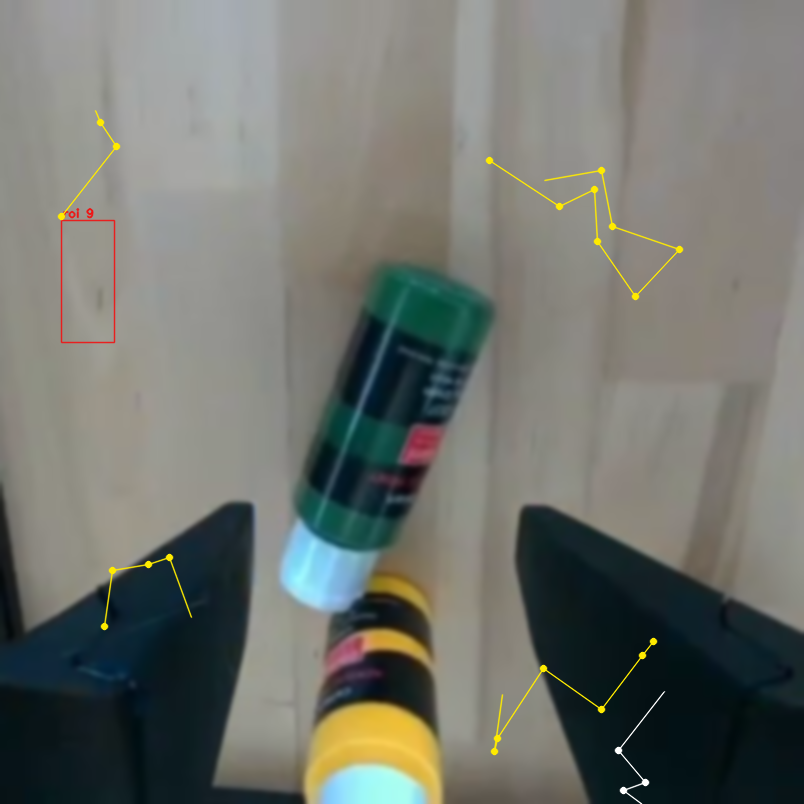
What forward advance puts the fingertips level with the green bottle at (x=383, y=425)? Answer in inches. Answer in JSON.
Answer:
{"answer_in": 3}
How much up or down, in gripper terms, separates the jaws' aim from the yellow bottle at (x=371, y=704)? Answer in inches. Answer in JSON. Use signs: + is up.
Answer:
{"up_in": -3}
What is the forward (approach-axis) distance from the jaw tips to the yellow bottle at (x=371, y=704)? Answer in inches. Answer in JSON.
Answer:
{"answer_in": 2}
